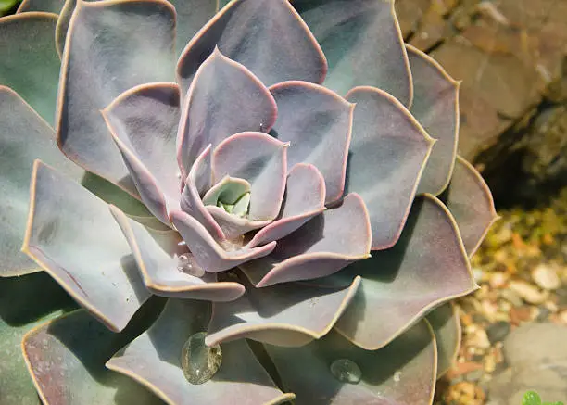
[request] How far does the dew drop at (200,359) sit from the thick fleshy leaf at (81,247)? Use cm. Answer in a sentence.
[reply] The estimated distance from the dew drop at (200,359) to the thick fleshy leaf at (81,247) is 4.3 centimetres.
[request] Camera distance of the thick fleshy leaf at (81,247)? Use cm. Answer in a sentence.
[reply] Looking through the camera, the thick fleshy leaf at (81,247) is about 25.6 centimetres away.
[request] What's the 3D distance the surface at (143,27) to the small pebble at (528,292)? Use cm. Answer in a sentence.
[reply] The direct distance between the surface at (143,27) and the small pebble at (528,292) works out to 21.8 centimetres.
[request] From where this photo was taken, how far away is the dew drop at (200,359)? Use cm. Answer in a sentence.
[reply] The dew drop at (200,359) has a depth from the camera of 26.0 centimetres.
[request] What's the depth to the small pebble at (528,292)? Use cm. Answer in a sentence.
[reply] Relative to the camera, the small pebble at (528,292) sits at a depth of 40.9 centimetres.
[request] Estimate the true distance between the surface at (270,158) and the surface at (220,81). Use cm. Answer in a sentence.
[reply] Between the surface at (270,158) and the surface at (220,81), the distance is 2.6 centimetres.
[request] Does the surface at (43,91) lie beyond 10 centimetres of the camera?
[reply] Yes
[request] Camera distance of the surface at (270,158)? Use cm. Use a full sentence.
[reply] The distance from the camera to the surface at (270,158) comes out to 27.2 centimetres.
